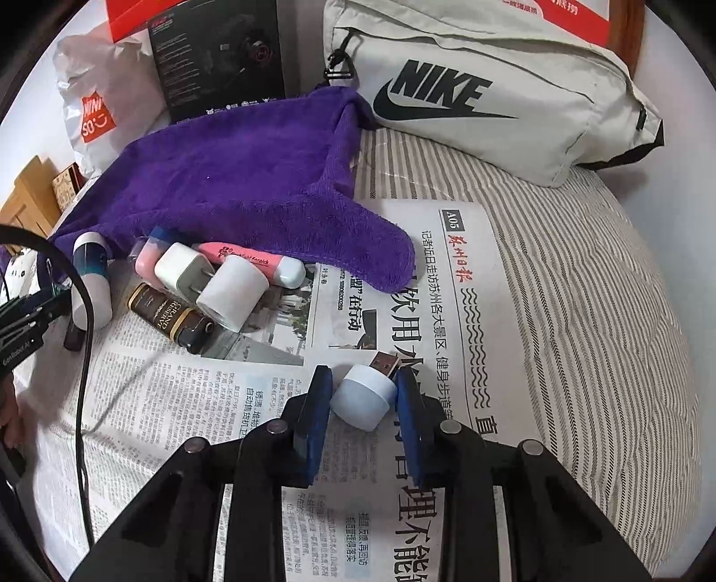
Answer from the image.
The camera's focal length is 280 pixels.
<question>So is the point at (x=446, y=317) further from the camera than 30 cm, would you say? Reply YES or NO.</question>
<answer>NO</answer>
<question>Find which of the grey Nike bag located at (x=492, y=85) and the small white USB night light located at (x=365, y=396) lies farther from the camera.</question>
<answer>the grey Nike bag</answer>
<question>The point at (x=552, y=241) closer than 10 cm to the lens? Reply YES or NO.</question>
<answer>NO</answer>
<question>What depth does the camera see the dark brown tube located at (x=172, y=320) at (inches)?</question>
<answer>5.2 in</answer>
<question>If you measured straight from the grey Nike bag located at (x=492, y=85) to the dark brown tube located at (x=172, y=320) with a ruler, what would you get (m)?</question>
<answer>0.300 m</answer>
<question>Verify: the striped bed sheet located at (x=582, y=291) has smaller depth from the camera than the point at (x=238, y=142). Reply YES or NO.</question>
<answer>YES</answer>
